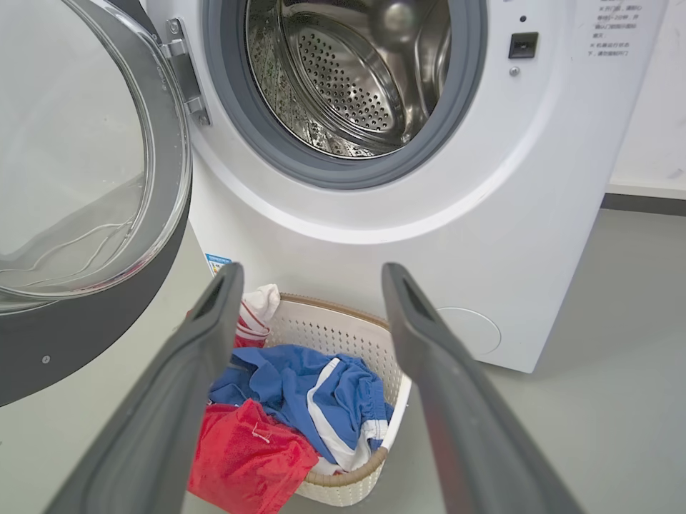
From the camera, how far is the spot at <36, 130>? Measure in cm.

The depth is 35.7 cm.

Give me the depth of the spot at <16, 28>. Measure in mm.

Around 313 mm.

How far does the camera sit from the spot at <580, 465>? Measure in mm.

I'd estimate 498 mm.

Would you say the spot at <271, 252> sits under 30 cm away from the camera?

no

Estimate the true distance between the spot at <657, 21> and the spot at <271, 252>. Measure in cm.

That's roughly 52.8 cm.

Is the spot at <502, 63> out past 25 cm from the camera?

yes

